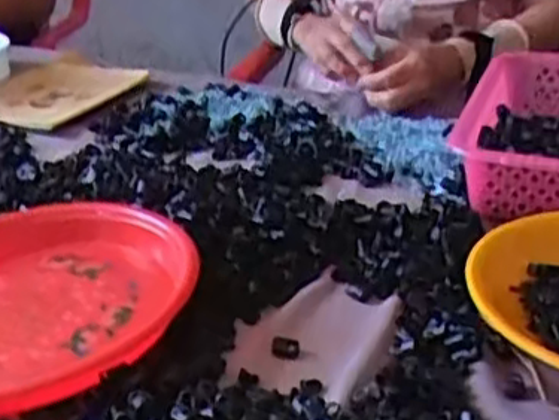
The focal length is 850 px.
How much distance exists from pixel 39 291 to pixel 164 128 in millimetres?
340

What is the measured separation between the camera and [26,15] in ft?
4.726

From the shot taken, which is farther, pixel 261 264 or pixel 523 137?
pixel 523 137

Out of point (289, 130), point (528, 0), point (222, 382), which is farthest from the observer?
point (528, 0)

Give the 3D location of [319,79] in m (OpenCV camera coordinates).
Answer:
(0.053, -0.170, 1.144)

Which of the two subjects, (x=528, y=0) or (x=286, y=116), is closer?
(x=286, y=116)

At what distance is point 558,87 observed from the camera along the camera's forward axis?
3.145 feet

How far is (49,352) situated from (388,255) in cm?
28.2

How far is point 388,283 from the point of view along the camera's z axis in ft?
2.197

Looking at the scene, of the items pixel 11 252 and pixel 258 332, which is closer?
pixel 258 332

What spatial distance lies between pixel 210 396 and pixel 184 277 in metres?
0.137

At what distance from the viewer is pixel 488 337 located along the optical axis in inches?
23.26

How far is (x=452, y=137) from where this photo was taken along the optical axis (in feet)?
3.040

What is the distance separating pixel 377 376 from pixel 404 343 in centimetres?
4.4

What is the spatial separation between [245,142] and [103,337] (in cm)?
39.6

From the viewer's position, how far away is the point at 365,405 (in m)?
0.537

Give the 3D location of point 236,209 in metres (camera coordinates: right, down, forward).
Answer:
(-0.037, 0.000, 0.732)

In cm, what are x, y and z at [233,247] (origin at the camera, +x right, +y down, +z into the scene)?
(-3.8, 3.2, 70.2)

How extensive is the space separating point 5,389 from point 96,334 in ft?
0.253

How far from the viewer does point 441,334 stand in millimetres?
599

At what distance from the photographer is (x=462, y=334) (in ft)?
1.948

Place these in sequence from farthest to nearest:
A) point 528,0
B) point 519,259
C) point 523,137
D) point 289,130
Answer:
point 528,0
point 289,130
point 523,137
point 519,259

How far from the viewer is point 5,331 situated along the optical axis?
0.616 metres
